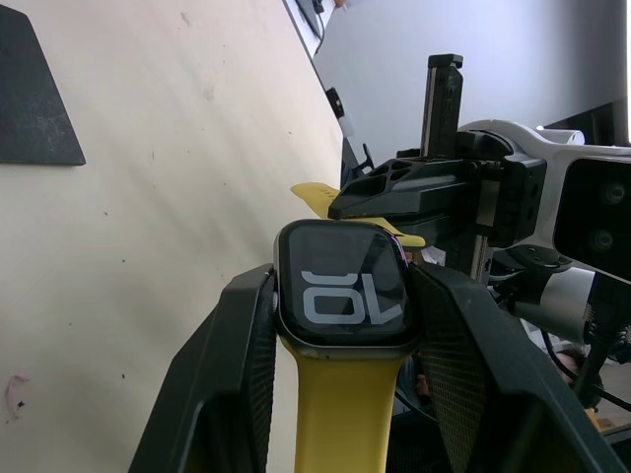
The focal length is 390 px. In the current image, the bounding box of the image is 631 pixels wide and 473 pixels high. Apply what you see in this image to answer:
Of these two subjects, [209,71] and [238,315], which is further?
[209,71]

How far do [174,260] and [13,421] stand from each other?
0.083 meters

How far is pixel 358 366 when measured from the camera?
0.279ft

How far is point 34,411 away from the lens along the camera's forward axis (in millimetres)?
104

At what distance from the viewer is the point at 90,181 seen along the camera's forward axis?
14.3cm

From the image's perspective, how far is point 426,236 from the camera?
0.455 feet

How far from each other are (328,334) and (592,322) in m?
0.307

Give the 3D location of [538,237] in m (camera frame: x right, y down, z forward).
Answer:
(0.095, 0.001, 0.164)

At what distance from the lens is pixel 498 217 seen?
15.3 cm

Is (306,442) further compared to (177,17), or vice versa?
(177,17)

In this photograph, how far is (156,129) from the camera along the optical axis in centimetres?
18.7

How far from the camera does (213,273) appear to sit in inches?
7.73

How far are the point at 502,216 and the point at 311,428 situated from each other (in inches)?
4.39

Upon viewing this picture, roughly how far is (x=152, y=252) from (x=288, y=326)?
0.102m

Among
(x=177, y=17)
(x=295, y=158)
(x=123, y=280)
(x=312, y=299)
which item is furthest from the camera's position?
(x=295, y=158)

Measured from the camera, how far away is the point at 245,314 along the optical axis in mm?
72

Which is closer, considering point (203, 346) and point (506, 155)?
point (203, 346)

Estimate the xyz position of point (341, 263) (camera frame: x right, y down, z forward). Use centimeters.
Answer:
(0.6, 0.7, 9.6)

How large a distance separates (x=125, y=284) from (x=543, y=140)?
0.176 metres

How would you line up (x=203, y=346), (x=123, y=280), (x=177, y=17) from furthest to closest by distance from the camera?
1. (x=177, y=17)
2. (x=123, y=280)
3. (x=203, y=346)

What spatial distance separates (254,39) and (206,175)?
0.694 ft

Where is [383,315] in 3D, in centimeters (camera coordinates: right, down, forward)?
(1.5, 1.8, 8.6)

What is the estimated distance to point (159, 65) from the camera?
0.205 metres
